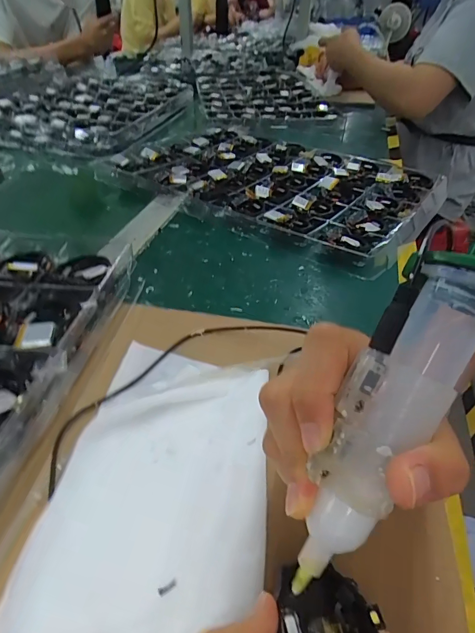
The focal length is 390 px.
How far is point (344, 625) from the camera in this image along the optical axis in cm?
16.9

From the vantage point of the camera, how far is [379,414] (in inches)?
5.58

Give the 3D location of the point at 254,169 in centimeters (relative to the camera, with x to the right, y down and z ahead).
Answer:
(2.7, -22.6, 60.2)

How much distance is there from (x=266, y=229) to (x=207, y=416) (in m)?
0.27

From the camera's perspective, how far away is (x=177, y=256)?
0.44 m

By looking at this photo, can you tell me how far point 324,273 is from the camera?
41.3 cm

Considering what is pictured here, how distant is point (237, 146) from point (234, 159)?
0.220 feet

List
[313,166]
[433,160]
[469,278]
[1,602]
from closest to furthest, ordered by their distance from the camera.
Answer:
[469,278]
[1,602]
[313,166]
[433,160]

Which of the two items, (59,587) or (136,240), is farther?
(136,240)

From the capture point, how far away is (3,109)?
0.74 m

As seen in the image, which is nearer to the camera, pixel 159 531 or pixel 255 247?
pixel 159 531

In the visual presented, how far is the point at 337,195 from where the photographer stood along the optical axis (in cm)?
53.0

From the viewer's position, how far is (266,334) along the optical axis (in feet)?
1.04

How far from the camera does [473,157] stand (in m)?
0.96

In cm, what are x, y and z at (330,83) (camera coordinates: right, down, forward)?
(26.1, -65.0, 109.2)

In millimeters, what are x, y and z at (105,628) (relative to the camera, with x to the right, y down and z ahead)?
(-58, 137, 172)

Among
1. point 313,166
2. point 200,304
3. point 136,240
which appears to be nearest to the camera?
point 200,304

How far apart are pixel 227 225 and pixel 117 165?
20.8 centimetres

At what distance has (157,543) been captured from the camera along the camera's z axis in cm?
20.4

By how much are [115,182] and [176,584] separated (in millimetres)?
517

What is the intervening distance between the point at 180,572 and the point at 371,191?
506mm

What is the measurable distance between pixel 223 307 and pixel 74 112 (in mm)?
654

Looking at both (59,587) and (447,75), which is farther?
(447,75)
